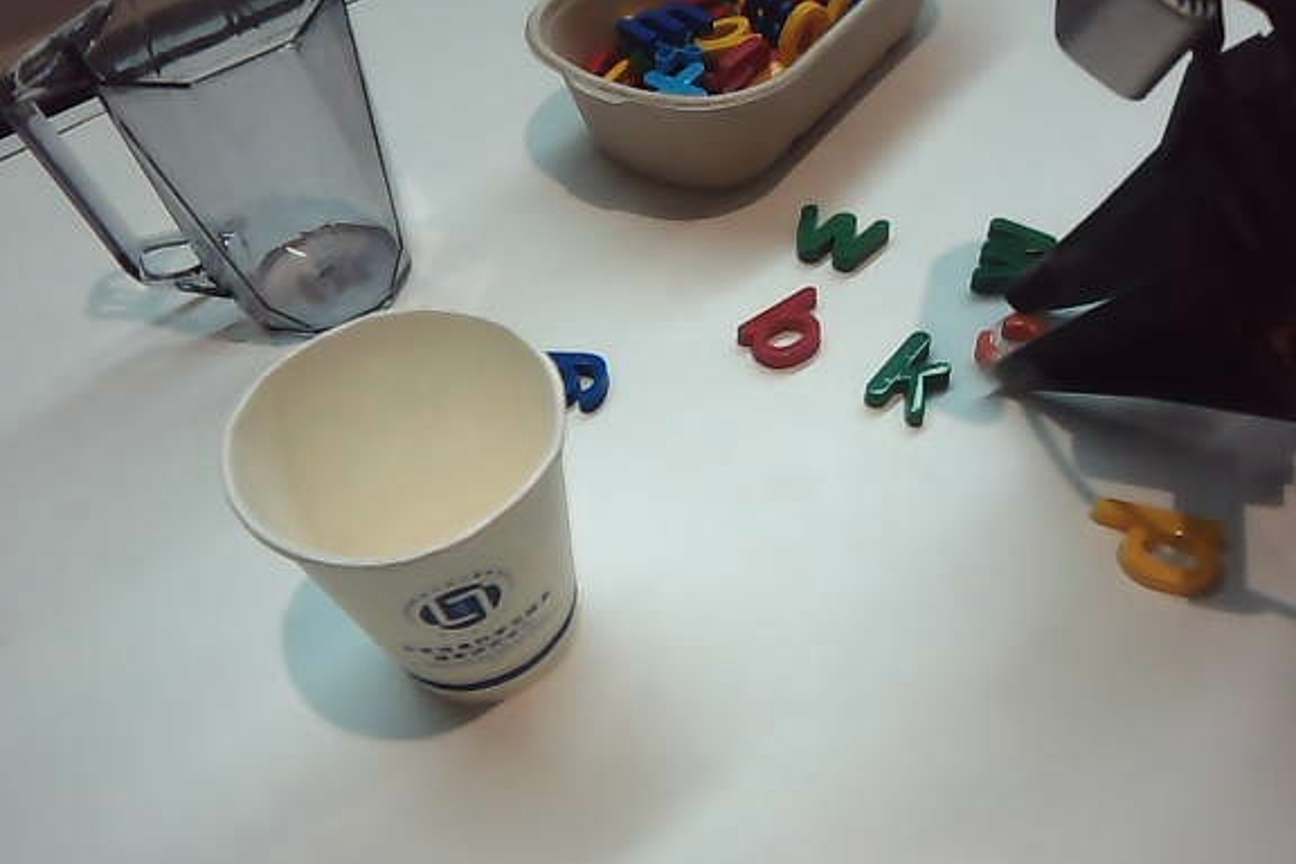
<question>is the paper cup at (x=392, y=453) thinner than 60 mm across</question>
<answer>No.</answer>
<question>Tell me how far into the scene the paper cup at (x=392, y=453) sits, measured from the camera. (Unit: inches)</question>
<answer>About 10.3 in.</answer>
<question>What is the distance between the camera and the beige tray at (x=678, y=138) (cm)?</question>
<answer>About 35.8 cm.</answer>
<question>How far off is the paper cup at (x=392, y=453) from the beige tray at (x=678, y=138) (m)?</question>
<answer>About 0.169 m.</answer>
